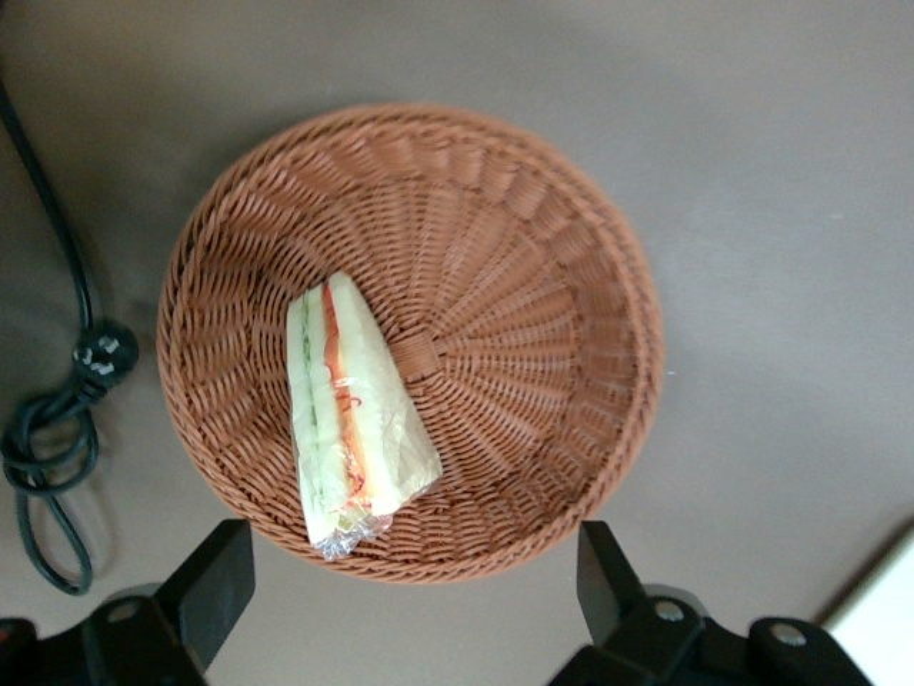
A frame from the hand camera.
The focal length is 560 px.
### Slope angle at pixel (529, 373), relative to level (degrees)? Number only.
8

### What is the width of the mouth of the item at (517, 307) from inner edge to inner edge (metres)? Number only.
0.271

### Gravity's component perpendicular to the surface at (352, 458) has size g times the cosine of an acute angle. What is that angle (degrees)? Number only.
44

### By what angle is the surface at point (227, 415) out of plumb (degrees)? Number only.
32

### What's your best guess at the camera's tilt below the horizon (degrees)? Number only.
74

